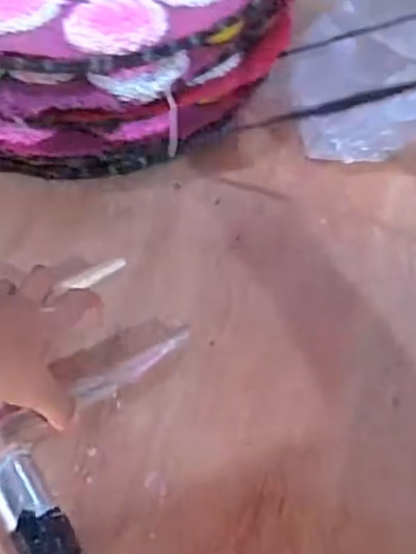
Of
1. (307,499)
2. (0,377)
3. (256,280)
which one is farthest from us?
(256,280)

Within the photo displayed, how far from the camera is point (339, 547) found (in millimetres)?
458

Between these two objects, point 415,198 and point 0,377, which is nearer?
point 0,377

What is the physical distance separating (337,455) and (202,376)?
11.1 cm

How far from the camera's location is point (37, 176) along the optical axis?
22.97 inches

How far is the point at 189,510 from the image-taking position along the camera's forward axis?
0.462m

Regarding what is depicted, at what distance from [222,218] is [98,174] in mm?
121

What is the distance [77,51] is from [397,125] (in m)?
0.291

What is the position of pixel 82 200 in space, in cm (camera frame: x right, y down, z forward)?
(-11.5, -7.1, 59.2)

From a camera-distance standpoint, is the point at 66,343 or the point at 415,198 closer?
the point at 66,343

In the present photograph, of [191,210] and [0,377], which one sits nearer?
[0,377]

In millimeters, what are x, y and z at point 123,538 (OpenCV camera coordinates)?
(-57, 173, 451)

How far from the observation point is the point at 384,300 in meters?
0.554

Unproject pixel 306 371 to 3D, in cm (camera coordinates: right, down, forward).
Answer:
(7.5, 7.2, 51.9)

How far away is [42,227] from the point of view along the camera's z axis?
0.576 metres

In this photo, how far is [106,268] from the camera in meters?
0.500

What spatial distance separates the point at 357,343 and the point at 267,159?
198 mm

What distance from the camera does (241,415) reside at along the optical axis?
1.633 feet

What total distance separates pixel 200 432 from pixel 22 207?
0.848 feet

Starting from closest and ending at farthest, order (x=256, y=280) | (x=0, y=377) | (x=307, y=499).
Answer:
(x=0, y=377), (x=307, y=499), (x=256, y=280)

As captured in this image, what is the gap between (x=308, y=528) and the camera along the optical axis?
46.3 cm

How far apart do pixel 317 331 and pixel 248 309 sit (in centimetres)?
5.8

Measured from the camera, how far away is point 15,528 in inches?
16.34
